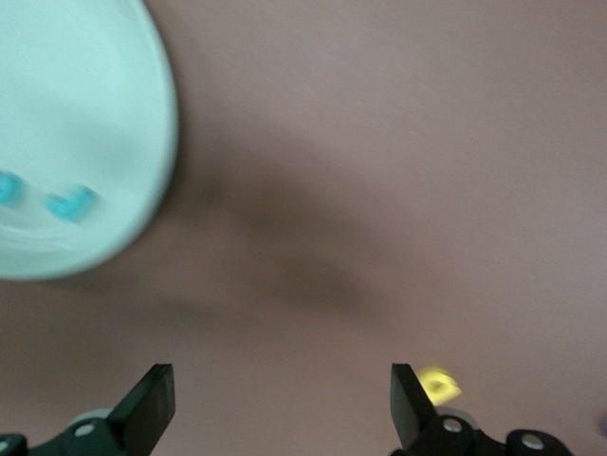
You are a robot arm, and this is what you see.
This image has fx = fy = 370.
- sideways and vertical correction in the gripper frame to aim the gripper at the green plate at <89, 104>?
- left by 113 mm, then up by 130 mm
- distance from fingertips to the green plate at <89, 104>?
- 180 mm
